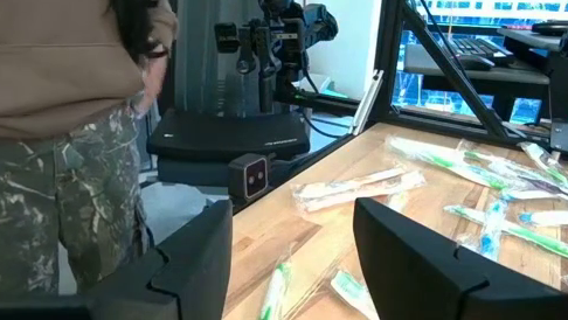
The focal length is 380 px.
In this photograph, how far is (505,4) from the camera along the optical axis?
321.1 centimetres

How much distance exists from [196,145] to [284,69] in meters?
0.54

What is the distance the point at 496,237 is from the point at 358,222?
0.39 metres

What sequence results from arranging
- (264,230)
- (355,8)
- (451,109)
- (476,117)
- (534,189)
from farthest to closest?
(355,8) → (451,109) → (476,117) → (534,189) → (264,230)

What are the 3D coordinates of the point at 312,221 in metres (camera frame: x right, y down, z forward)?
(0.032, 0.070, 0.440)

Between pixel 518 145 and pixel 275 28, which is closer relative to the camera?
pixel 518 145

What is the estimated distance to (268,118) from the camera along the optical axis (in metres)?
1.59

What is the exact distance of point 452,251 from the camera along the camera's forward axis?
74 millimetres

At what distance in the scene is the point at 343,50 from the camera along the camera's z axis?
3.58 metres

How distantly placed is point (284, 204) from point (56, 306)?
43.9 cm

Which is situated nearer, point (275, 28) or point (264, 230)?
point (264, 230)

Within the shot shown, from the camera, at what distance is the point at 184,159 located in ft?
4.24

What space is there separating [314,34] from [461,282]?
3.104ft

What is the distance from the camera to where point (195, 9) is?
1511 millimetres

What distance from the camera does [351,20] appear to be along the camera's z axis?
3469mm

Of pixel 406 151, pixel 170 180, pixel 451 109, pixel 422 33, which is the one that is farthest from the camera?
pixel 170 180

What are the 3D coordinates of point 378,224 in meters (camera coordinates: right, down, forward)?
(0.022, 0.015, 0.090)

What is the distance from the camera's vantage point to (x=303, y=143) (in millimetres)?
1360

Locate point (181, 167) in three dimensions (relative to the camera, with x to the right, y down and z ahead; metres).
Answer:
(-0.355, 0.026, 1.298)

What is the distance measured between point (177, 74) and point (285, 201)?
1262mm

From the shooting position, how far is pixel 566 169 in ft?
1.98

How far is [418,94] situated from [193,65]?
935 millimetres

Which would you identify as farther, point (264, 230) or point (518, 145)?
point (518, 145)
